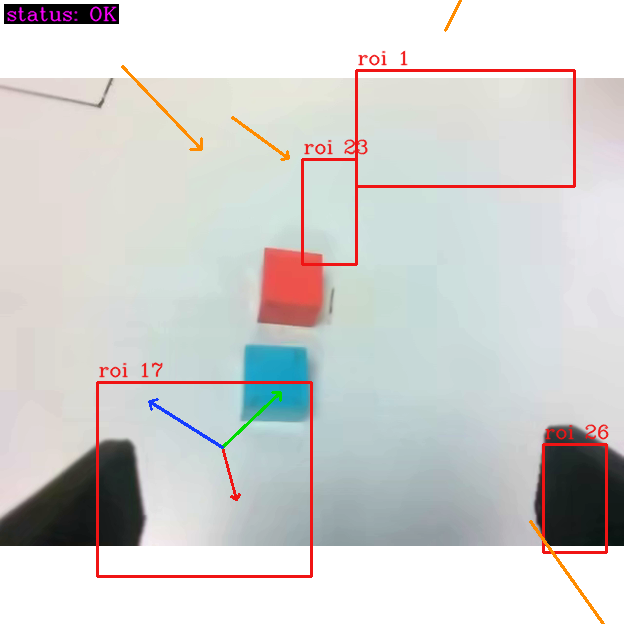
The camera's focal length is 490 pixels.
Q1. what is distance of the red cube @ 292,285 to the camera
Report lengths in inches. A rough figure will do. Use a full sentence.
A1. The red cube @ 292,285 lies at roughly 14 inches from the camera.

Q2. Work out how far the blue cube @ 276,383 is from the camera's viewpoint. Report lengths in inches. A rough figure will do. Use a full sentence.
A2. Measured from the camera, the blue cube @ 276,383 is 14 inches away.

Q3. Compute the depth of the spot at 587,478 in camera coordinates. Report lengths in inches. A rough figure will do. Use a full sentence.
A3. The depth of the spot at 587,478 is 4 inches.

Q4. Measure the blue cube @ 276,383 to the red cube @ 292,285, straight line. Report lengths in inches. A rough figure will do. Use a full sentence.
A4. The vector from the blue cube @ 276,383 to the red cube @ 292,285 has a length of 3 inches.

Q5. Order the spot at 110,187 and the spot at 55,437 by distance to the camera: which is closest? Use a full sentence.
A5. Of the spot at 110,187 and the spot at 55,437, the lower depth value goes to the spot at 55,437.

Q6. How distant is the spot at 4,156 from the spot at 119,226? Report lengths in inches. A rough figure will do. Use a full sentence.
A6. The distance of the spot at 119,226 from the spot at 4,156 is about 5 inches.

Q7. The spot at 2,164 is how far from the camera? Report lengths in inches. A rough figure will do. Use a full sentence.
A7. From the lens, the spot at 2,164 is about 16 inches away.

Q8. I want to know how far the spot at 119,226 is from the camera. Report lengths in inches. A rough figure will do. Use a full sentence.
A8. The spot at 119,226 sits 16 inches from the camera.

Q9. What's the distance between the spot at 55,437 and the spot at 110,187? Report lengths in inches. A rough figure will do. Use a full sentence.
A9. In the real scene, the spot at 55,437 and the spot at 110,187 are separated by 8 inches, point to point.

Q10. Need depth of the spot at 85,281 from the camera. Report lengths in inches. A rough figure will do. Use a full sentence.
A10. The z-distance from the camera to the spot at 85,281 is 15 inches.

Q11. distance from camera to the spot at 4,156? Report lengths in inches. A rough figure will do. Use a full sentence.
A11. Looking through the camera, the spot at 4,156 is about 16 inches away.

